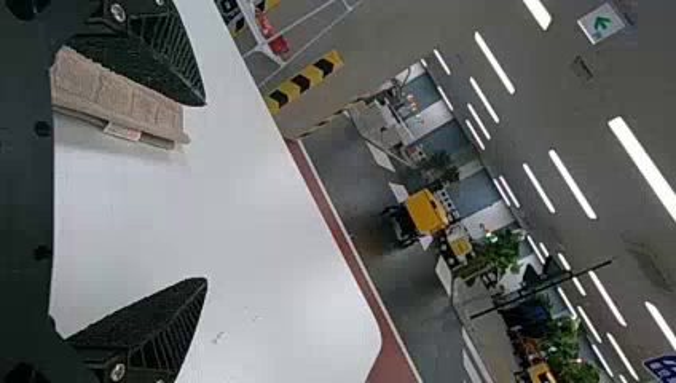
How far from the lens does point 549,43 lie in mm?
3898

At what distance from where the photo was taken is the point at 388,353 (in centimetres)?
269.6

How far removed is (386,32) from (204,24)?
1.901 metres

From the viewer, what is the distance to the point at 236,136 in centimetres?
46.6

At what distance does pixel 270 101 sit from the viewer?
240.8cm

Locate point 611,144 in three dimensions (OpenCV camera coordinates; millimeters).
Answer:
(2961, -504, 3786)

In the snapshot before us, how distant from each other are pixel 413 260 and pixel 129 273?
5271 mm

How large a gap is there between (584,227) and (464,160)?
5156mm

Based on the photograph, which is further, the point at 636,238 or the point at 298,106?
the point at 636,238

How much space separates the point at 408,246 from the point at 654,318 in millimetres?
4058

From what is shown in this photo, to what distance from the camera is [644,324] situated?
591.8 centimetres

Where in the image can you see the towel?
(120,96)

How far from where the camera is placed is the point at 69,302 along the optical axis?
19.3 centimetres

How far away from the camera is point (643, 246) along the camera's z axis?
14.488ft

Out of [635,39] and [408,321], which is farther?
[408,321]

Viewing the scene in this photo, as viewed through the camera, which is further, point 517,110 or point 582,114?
point 517,110

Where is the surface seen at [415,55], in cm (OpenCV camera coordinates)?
(56.4, -105.8, 270.5)

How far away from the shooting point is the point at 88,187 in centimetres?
24.1
